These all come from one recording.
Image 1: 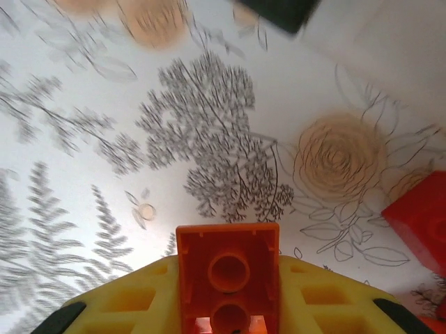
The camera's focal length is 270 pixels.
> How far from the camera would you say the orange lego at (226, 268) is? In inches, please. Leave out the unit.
3.4
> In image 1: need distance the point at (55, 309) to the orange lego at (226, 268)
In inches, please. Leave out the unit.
1.8
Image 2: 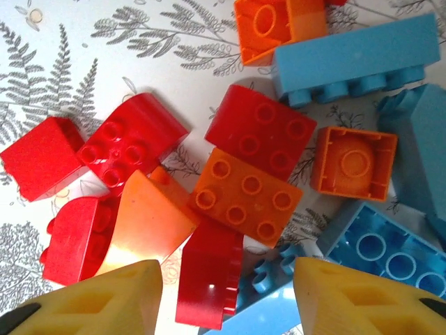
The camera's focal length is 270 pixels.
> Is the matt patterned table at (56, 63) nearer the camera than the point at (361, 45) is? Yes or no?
No
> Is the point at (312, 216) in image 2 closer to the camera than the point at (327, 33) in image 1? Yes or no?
No
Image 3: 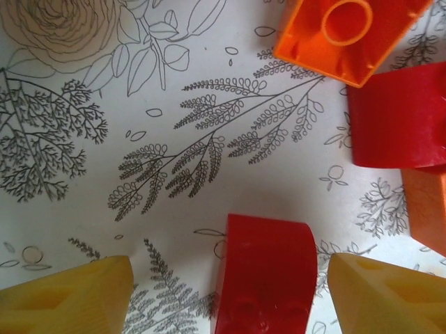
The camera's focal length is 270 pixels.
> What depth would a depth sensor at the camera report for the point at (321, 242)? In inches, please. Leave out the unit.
4.3
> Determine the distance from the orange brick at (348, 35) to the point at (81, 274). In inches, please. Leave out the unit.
4.1
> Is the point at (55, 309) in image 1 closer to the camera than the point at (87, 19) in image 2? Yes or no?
Yes
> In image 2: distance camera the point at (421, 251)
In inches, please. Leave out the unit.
4.9
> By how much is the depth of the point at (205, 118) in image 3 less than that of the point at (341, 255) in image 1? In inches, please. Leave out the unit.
1.0
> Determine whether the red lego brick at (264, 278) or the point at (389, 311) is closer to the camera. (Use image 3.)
point at (389, 311)
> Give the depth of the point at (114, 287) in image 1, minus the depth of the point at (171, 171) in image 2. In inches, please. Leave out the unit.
-3.2
